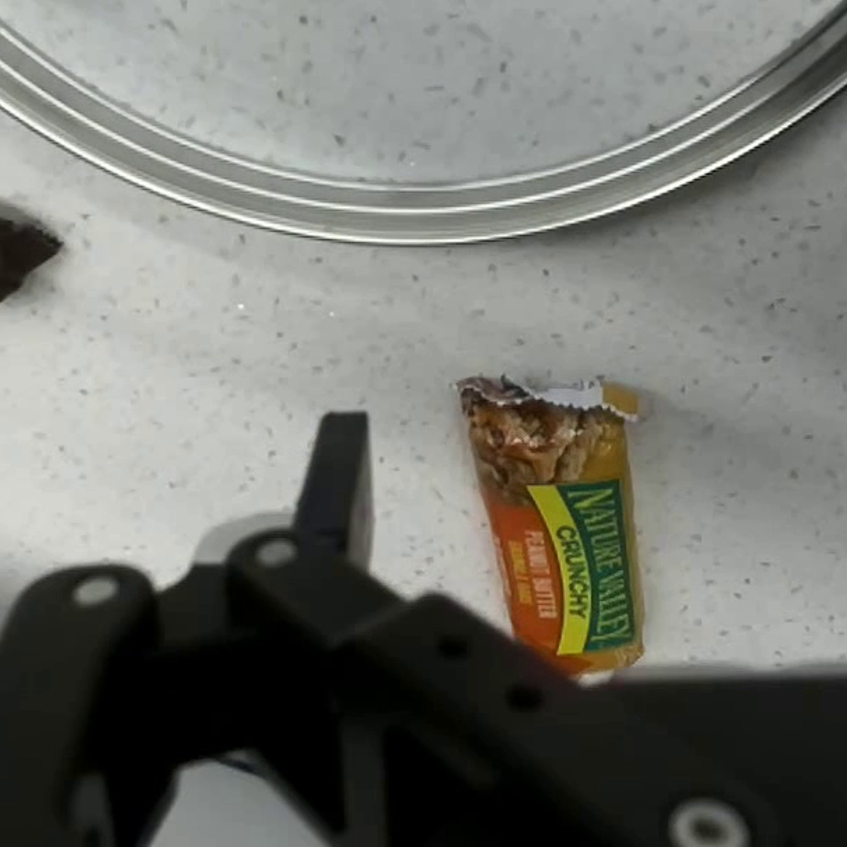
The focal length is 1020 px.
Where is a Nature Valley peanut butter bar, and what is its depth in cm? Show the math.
Pixel: (547, 432)
Edges: (490, 526), (633, 522)
Span in pixels = √((633 - 490)² + (526 - 522)²) = 143 px
True span ≈ 4.0 cm
Distance = focal length · true span / span in pixels = 1020 · 4.0 / 143 = 28.5 cm
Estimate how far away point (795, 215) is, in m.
0.25
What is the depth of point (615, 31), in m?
0.23
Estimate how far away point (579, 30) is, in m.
0.23
